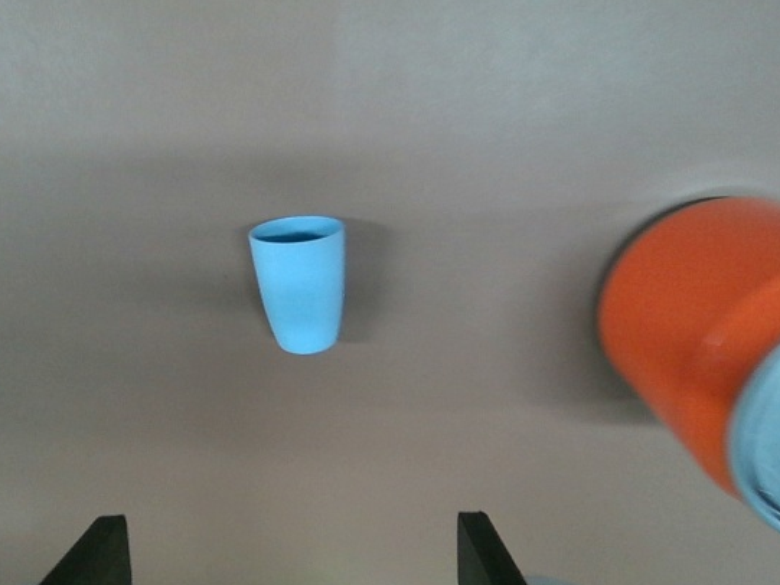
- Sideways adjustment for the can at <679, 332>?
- 23.7 cm right
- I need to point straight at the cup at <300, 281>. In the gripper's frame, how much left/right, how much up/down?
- 1.0 cm left / 5.7 cm up
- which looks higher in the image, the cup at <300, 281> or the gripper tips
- the cup at <300, 281>
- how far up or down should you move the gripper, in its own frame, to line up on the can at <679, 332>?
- 2.9 cm up
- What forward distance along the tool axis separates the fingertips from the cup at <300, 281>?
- 28.5 cm
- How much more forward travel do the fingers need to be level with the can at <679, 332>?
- 19.4 cm
